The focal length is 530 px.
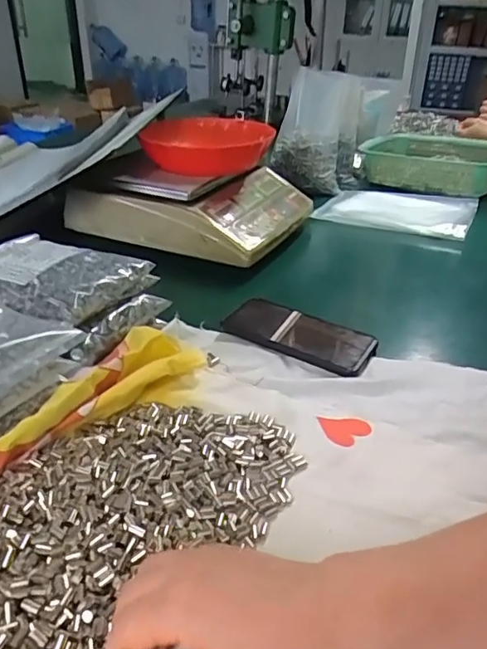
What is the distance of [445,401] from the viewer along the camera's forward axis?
0.496 m

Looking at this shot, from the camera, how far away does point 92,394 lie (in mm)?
455

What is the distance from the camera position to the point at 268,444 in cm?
44.0

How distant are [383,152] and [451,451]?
80.5cm

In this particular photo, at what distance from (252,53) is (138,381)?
1.409 meters

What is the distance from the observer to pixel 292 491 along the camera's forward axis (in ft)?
1.318

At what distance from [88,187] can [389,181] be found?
2.079ft

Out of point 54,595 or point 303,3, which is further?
point 303,3

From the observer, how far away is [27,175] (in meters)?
0.973

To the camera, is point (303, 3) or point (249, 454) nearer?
point (249, 454)

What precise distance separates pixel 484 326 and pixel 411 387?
0.550ft

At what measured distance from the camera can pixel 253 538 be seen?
14.48 inches

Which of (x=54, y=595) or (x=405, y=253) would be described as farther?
(x=405, y=253)

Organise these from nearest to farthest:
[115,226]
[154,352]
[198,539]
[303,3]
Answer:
[198,539] → [154,352] → [115,226] → [303,3]

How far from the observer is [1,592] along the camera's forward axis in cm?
30.9

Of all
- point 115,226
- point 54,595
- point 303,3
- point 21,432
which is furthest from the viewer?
point 303,3

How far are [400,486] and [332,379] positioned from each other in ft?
0.445

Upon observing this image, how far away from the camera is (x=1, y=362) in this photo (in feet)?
1.282

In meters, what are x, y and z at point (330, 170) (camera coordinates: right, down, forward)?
(0.174, -0.308, 1.046)

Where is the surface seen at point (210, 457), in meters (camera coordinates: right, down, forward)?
(-0.027, 0.107, 0.423)

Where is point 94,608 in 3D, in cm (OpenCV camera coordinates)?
(-8.8, 16.8, 31.4)

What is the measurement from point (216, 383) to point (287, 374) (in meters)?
0.074

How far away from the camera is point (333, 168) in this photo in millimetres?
1056
